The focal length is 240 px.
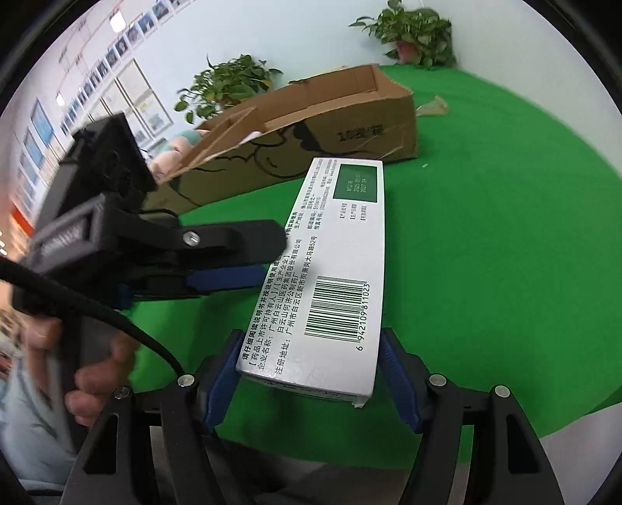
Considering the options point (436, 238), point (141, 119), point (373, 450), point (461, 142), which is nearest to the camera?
point (373, 450)

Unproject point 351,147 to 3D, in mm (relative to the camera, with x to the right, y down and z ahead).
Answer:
(42, -128, 226)

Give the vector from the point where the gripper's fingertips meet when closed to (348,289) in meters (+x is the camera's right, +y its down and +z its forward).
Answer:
(0.018, -0.026, -0.007)

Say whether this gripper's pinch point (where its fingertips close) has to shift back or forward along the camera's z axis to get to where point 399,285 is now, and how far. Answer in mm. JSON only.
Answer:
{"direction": "forward", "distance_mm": 22}

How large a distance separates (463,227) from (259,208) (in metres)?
0.206

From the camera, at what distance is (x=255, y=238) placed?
100 millimetres

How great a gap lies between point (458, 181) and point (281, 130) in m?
0.184

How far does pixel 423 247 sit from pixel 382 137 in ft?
0.424

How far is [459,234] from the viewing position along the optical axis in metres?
0.157

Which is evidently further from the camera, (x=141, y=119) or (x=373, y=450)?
(x=141, y=119)

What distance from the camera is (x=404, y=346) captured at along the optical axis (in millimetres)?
126

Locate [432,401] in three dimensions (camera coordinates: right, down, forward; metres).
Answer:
(0.042, 0.046, 0.067)

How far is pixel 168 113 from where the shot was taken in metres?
1.122

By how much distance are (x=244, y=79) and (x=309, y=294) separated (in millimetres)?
1187

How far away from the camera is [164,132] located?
1.235m

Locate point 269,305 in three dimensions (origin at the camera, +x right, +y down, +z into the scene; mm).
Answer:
(-22, 18, 121)

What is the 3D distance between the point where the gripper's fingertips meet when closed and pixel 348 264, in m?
0.044

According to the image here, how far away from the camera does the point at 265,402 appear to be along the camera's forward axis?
132 mm

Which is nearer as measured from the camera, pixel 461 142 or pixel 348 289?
pixel 348 289

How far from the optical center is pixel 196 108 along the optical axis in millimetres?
905

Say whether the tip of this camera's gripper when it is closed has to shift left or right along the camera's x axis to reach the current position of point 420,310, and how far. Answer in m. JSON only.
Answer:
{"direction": "right", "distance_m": 0.067}

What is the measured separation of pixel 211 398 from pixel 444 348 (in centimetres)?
12.1

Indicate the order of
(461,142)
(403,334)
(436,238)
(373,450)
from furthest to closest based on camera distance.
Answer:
1. (461,142)
2. (436,238)
3. (403,334)
4. (373,450)

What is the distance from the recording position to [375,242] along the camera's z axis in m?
0.140

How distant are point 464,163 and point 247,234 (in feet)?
0.795

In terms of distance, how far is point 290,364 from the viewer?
0.340 ft

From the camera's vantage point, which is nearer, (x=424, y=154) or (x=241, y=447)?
(x=241, y=447)
